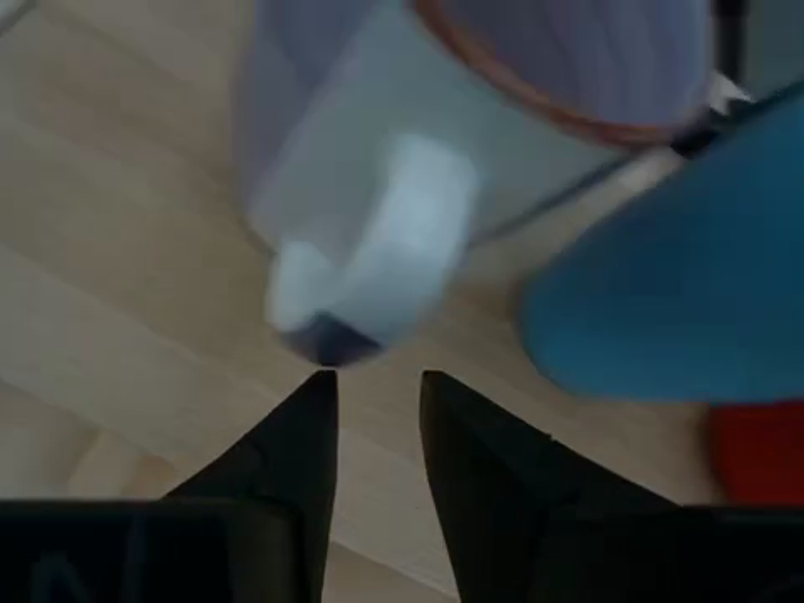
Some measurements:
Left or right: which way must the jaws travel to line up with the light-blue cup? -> right
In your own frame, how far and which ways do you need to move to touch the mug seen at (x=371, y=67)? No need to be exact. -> left: 0 centimeters, up: 6 centimeters, forward: 0 centimeters
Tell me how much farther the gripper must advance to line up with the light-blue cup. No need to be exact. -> ~3 centimeters
